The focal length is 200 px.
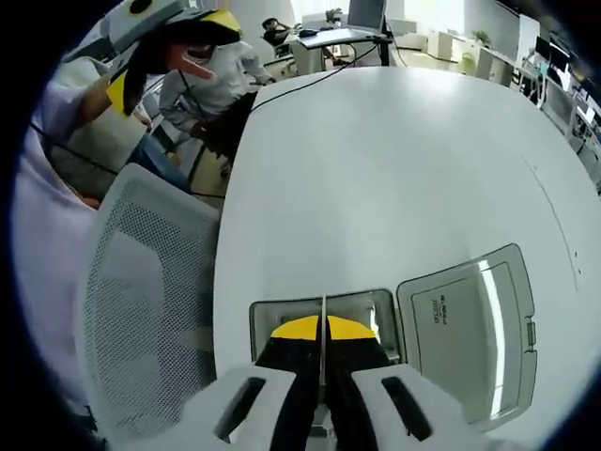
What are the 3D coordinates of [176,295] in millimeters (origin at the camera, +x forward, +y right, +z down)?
(196, -177, 85)

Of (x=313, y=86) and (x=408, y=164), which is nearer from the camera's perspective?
(x=408, y=164)

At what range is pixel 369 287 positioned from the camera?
181mm

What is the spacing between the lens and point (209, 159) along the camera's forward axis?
5.192 feet

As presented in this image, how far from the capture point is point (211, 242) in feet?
0.837

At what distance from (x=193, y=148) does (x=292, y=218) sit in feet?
6.897

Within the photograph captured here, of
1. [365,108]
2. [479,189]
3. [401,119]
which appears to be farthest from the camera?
[365,108]

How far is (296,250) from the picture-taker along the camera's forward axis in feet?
0.707

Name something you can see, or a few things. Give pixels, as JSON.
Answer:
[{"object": "divider", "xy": [322, 315]}]

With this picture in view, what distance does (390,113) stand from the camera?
0.308 metres

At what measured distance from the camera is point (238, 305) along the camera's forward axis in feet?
0.650

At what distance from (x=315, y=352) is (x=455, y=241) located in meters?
0.199

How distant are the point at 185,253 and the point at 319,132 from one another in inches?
10.94

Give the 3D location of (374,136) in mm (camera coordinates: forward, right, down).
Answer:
(281, 94, -146)

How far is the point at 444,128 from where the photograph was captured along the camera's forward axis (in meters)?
0.271

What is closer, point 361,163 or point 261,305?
point 261,305

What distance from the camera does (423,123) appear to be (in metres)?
0.283

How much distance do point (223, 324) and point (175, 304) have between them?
73 mm
